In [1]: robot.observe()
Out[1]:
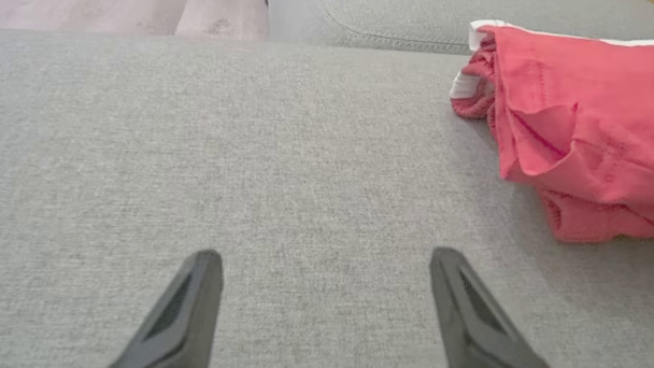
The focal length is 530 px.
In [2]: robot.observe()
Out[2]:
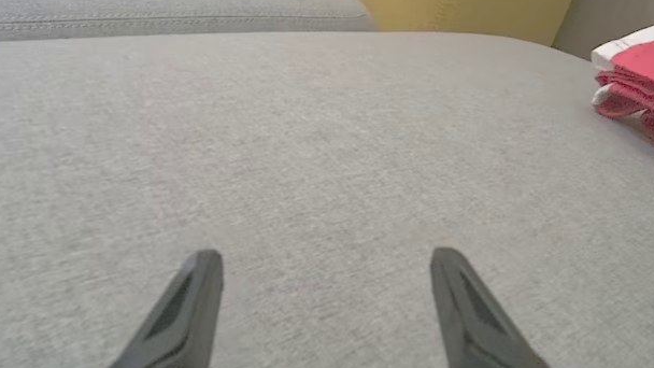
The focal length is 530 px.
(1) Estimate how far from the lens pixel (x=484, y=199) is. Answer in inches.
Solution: 8.7
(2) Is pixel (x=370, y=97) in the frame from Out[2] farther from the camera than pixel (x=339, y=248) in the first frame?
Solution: Yes
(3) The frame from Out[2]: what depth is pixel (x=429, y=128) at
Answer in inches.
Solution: 10.5
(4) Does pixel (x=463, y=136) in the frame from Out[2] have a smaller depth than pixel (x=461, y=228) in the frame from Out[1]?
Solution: No
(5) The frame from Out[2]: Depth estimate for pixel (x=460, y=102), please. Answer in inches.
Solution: 12.3
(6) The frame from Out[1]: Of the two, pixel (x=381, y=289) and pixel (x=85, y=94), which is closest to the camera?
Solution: pixel (x=381, y=289)
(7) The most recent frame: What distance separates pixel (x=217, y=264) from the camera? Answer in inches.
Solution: 3.8
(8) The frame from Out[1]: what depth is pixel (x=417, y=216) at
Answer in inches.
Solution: 8.4
